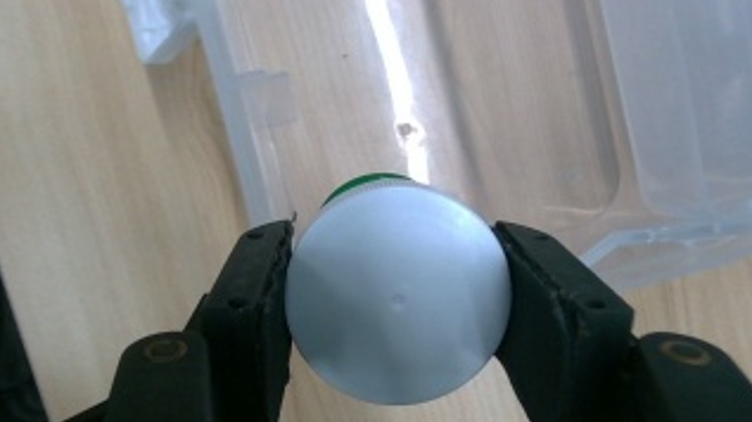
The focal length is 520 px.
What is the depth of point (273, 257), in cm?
8.9
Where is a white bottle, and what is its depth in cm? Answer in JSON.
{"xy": [394, 304], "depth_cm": 8.5}
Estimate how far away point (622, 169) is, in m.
0.278
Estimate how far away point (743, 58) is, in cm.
27.9
